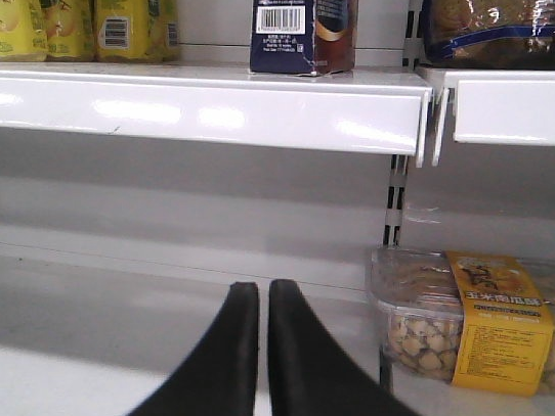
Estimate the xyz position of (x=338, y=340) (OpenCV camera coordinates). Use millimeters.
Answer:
(67, 146, 568)

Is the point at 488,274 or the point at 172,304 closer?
the point at 488,274

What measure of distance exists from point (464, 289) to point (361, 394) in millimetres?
448

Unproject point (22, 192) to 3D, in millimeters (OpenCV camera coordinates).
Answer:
(-369, -22, 727)

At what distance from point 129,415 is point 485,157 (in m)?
0.563

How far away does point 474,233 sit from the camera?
1.940ft

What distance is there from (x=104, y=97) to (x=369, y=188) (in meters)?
0.389

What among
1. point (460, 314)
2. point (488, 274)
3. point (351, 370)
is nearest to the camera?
point (351, 370)

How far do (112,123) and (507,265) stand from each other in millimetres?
442

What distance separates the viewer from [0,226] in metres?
0.755

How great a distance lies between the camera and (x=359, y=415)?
0.225ft

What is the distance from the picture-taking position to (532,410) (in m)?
0.457

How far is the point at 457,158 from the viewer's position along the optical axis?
0.573m

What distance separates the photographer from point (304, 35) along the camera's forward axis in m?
0.297

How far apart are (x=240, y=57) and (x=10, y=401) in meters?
0.423

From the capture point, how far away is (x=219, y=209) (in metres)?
0.653

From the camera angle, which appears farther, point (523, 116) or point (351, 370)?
point (523, 116)

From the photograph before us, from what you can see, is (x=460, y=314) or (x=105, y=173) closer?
(x=460, y=314)

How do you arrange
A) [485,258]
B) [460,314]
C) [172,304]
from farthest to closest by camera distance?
[172,304] → [485,258] → [460,314]

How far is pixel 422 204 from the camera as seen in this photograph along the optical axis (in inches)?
23.39

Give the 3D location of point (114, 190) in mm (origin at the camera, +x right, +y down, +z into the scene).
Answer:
(-222, -24, 684)

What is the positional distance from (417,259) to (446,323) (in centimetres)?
11.7

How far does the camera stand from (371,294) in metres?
0.488
